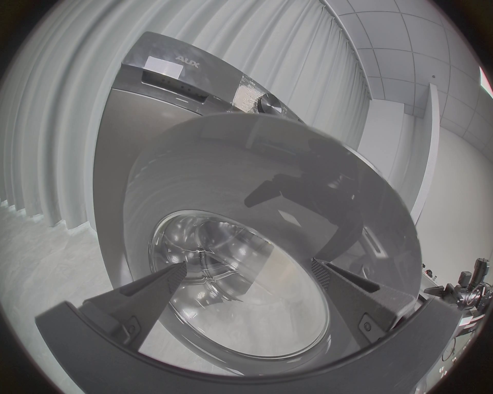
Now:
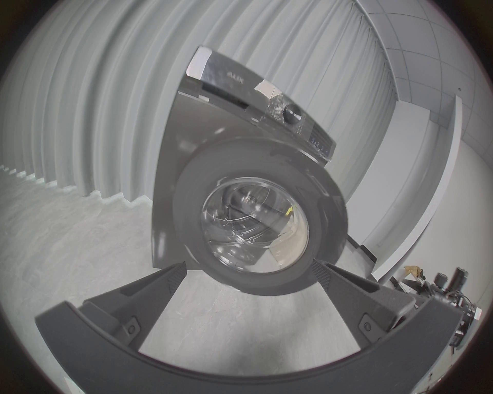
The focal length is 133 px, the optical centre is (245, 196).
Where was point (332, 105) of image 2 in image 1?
[309, 109]
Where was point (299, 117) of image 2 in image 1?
[279, 109]
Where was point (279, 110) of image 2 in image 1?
[251, 101]
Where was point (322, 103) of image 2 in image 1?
[299, 108]
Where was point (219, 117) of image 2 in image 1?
[168, 116]
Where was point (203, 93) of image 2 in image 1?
[144, 86]
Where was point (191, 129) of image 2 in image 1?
[130, 136]
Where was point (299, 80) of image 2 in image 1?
[273, 85]
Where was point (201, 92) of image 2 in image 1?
[141, 85]
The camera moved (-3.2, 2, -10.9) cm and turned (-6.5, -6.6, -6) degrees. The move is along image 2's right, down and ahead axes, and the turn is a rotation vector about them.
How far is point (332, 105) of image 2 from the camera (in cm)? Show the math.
Match in image 1: (309, 109)
Lens distortion: too large to triangulate
Depth by eye ≈ 93.3 cm
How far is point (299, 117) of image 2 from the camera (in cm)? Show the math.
Match in image 1: (279, 109)
Lens distortion: too large to triangulate
Depth by eye ≈ 33.9 cm
